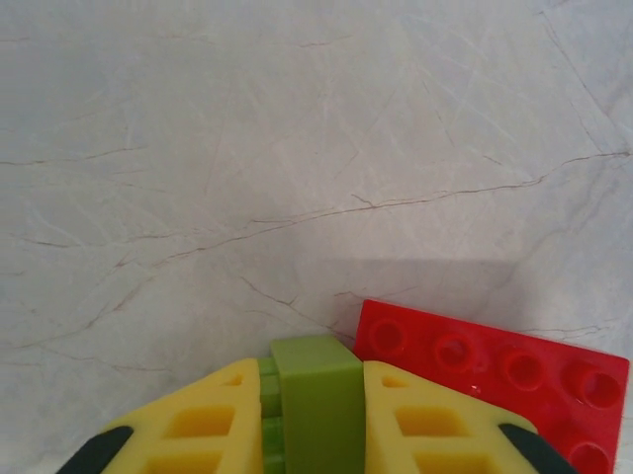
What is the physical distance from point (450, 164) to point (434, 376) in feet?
0.22

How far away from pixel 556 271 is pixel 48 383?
0.16m

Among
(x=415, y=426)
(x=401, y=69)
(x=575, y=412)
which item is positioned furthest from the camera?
(x=401, y=69)

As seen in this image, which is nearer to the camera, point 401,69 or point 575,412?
point 575,412

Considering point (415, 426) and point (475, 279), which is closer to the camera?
point (415, 426)

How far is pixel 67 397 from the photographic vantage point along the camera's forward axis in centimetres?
10.5

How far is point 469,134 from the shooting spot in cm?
12.7

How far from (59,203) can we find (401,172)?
100 millimetres

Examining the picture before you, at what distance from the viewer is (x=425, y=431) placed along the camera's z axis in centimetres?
7.1

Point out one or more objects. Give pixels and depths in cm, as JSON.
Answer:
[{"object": "lime green lego", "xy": [315, 367], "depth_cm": 8.2}, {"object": "red lego", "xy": [495, 380], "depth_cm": 10.3}]

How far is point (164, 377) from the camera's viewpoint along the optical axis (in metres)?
0.11

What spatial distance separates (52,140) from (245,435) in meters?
0.10

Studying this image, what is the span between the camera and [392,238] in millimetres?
122

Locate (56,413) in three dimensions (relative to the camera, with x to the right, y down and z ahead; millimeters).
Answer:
(-69, 48, 105)

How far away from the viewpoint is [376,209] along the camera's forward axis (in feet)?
0.40

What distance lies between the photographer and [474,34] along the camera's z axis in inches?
5.08

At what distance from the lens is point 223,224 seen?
0.11 metres

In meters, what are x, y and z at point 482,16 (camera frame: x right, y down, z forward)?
(0.058, -0.075, 0.130)
